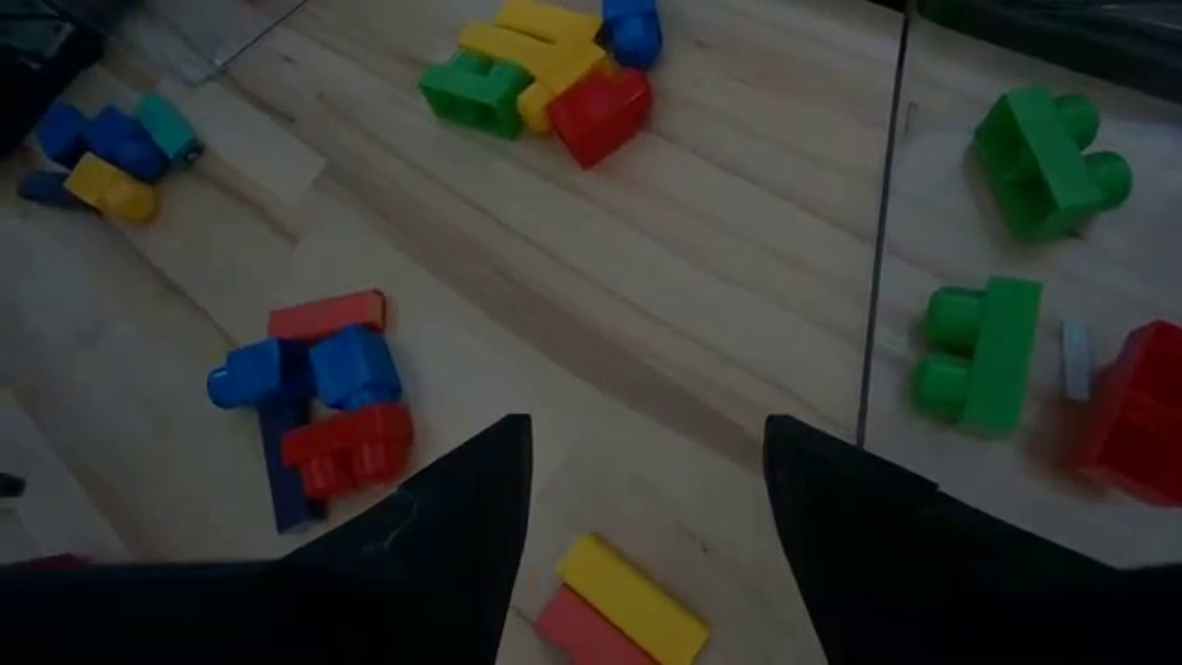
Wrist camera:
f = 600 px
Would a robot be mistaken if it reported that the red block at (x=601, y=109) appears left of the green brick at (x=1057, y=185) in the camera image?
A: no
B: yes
A
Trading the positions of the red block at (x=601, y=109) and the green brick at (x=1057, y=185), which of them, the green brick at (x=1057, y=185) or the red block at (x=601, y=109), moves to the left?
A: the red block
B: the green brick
B
